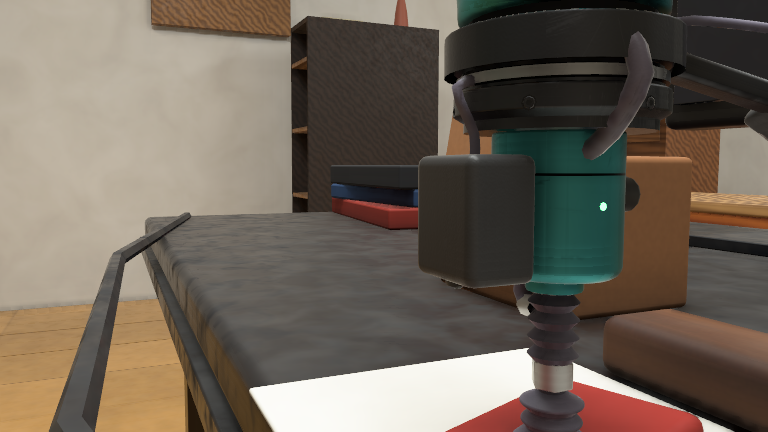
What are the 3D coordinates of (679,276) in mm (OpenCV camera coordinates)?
(213, 44, 439)

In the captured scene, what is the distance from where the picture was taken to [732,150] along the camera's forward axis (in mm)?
5630

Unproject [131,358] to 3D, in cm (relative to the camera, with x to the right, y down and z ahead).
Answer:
(-110.6, 62.4, 267.4)

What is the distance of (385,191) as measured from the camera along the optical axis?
3.544 feet

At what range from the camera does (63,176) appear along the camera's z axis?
3605mm

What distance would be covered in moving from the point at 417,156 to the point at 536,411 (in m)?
3.686

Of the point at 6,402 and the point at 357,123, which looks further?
the point at 357,123

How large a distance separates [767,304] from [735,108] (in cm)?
47.4

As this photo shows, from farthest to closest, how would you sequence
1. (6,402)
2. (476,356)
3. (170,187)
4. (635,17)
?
(170,187)
(6,402)
(476,356)
(635,17)

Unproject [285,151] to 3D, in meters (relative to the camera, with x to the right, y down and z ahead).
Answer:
(-0.668, -0.437, 4.137)

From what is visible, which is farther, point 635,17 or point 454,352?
point 454,352

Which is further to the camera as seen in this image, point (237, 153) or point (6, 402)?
point (237, 153)

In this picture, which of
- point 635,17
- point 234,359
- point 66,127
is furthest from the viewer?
point 66,127

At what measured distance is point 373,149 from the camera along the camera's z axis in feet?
12.197

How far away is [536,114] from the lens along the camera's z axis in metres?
0.162

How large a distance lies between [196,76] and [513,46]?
399.4cm

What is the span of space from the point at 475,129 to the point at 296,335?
233mm

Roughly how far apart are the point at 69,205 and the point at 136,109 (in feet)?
2.286

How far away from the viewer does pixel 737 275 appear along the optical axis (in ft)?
1.908

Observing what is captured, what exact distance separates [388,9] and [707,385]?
4.398 metres

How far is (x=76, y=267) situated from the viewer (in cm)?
366.9

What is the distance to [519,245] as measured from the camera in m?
0.166

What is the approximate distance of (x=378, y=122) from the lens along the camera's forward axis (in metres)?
3.718
